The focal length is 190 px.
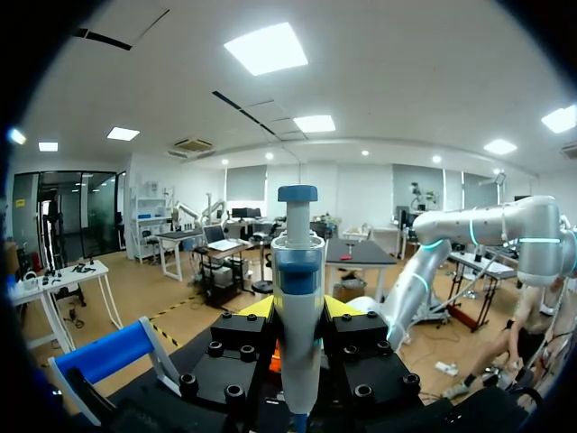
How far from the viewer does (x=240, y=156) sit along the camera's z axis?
4555 millimetres

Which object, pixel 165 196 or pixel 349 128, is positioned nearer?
pixel 349 128

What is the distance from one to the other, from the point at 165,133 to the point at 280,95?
7.747 feet

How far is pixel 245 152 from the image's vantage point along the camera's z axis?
426.4cm

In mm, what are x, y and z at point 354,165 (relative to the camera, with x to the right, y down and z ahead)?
(1594, -1655, 4962)

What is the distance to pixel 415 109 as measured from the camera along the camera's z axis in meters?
1.869

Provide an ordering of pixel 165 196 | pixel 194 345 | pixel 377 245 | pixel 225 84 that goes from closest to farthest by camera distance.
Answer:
pixel 194 345
pixel 225 84
pixel 377 245
pixel 165 196

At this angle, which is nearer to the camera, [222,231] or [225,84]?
[225,84]

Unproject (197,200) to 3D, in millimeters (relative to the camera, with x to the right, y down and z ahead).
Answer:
(-3018, -749, 5246)

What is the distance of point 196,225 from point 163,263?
1197 millimetres

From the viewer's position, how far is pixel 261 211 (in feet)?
19.013

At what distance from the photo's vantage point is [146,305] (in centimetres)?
176.4

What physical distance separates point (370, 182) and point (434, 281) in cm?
311.8

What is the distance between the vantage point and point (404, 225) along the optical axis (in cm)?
449.3

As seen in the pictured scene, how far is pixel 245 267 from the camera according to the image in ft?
9.932

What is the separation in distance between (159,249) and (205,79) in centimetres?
379.2

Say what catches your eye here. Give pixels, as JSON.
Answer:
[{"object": "pipette", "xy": [297, 308]}]

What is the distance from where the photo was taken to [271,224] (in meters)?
5.184
